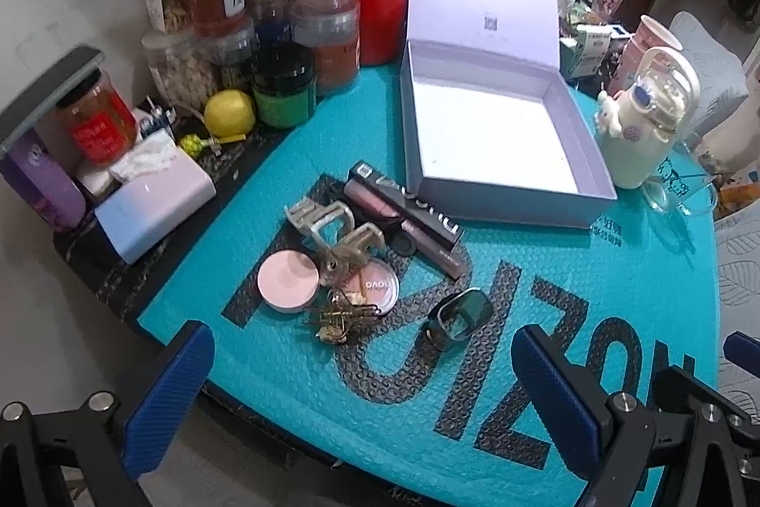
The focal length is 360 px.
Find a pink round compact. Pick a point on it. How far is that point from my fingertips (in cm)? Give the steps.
Where the fingertips would meet: at (358, 313), depth ≈ 13.1 cm
Pink round compact: at (288, 280), depth ≈ 28.4 cm
Ahead = object depth - fingertip depth = 28.4 - 13.1 = 15.3 cm
Right of the fingertips ≈ -5.6 cm
Down from the fingertips ≈ 1.5 cm
Distance = sqrt(ahead^2 + right^2 + down^2) = sqrt(15.3^2 + (-5.6)^2 + 1.5^2) = 16.4 cm
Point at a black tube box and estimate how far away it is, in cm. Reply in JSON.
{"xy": [408, 207], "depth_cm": 32.0}
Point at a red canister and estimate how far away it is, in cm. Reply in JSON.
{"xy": [377, 3], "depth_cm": 38.8}
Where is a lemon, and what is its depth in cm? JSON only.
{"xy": [230, 111], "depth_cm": 35.5}
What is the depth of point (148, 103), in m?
0.379
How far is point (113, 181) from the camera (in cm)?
32.5
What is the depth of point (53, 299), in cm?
35.0
